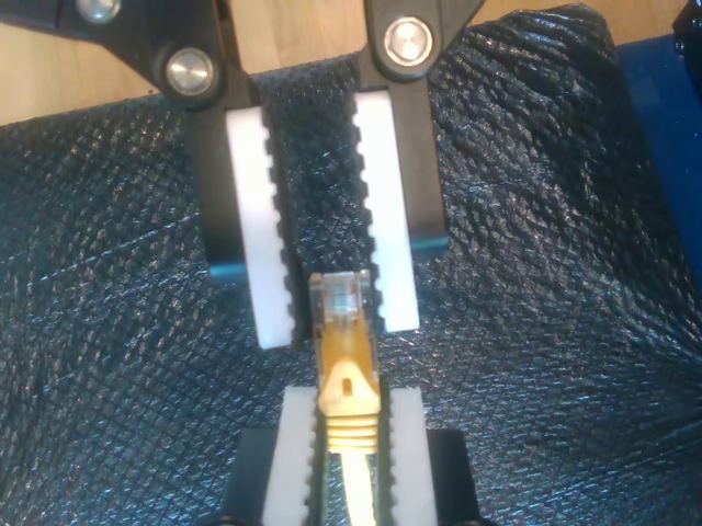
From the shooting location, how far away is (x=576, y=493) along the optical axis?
43.5cm

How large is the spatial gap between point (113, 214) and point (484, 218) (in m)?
0.257

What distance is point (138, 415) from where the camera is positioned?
44.3 cm

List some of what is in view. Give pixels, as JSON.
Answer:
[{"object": "cable", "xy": [348, 373]}]

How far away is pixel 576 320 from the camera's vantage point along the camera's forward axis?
1.516 feet

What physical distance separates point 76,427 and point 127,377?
0.045 m

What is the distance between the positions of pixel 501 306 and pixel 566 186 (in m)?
0.099

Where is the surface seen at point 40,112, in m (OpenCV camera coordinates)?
(-0.279, -0.130, 0.589)

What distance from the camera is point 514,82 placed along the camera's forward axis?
49.4 cm

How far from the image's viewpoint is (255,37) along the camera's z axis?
0.609m

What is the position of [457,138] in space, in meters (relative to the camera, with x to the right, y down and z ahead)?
(0.071, -0.088, 0.483)

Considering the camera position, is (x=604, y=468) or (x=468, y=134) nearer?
(x=604, y=468)

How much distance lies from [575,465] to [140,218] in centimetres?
33.4

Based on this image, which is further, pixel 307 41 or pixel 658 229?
pixel 307 41

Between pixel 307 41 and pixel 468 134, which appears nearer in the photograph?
pixel 468 134

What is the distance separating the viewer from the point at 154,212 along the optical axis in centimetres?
46.2

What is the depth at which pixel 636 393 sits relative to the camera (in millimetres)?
453

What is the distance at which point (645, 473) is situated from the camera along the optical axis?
0.440m
